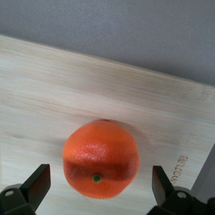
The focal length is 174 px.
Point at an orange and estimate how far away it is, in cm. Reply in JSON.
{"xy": [101, 158], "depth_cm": 14.9}
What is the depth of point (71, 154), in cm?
15.5
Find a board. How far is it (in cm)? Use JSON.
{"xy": [102, 85], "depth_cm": 17.9}
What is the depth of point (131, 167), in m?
0.160
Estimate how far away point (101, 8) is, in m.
0.166
